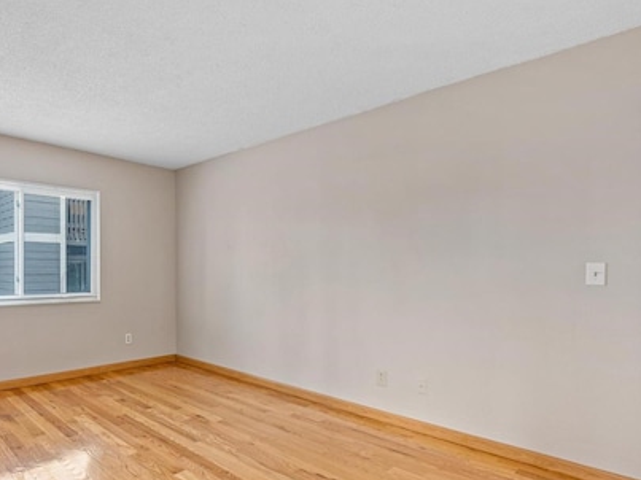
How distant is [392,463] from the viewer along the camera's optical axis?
251 cm

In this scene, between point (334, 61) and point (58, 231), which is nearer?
point (334, 61)

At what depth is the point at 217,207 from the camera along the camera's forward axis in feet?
15.7

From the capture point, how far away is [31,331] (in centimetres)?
388

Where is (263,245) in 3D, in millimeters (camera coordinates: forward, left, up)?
(4282, 608, -68)

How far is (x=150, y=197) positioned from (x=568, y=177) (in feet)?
13.9

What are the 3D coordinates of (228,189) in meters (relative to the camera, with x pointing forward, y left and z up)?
(4.69, 1.05, 0.54)

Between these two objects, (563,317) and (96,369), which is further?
(96,369)

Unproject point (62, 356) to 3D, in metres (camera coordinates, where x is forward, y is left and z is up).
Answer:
(4.09, 2.73, -1.23)

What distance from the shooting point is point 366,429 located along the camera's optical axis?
3.06m

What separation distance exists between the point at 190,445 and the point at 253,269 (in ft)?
6.74

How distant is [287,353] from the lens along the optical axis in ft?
13.1

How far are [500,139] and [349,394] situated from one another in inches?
85.7

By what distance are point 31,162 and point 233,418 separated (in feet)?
10.6

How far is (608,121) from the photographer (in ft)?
8.49

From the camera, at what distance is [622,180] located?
8.27ft

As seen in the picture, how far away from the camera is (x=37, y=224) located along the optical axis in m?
4.12

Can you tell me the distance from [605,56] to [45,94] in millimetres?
3548

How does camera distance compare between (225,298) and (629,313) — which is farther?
(225,298)

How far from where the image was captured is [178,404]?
3.41 metres

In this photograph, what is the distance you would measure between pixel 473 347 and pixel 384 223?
1.10 m
